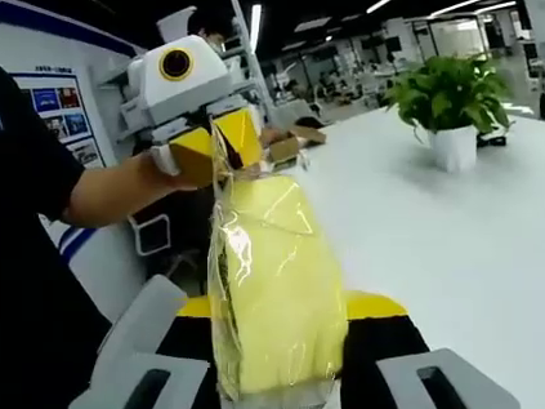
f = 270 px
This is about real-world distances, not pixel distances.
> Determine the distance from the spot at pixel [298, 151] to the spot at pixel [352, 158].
Just about 30.9 cm.
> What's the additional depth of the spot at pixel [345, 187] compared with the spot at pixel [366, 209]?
16.1 cm farther.
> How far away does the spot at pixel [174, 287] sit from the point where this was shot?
Approximately 42.7 cm.
